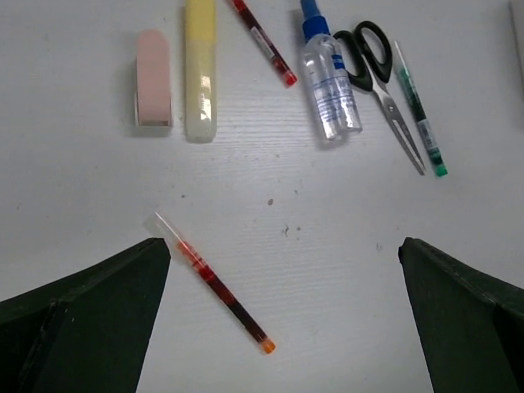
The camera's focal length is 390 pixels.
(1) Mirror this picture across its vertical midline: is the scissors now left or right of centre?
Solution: left
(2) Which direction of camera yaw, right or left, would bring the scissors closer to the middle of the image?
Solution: right
